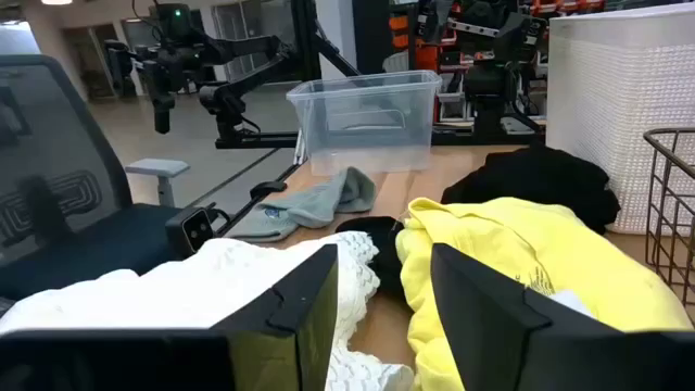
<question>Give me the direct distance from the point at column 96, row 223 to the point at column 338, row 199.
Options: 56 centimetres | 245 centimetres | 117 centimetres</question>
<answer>117 centimetres</answer>
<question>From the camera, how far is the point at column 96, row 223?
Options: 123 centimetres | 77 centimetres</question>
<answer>123 centimetres</answer>
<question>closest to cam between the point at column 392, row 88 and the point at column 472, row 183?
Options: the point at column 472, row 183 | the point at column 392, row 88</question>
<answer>the point at column 472, row 183</answer>
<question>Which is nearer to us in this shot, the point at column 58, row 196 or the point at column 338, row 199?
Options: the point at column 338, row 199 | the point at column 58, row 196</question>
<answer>the point at column 338, row 199</answer>
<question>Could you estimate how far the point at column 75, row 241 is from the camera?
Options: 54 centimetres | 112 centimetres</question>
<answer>112 centimetres</answer>
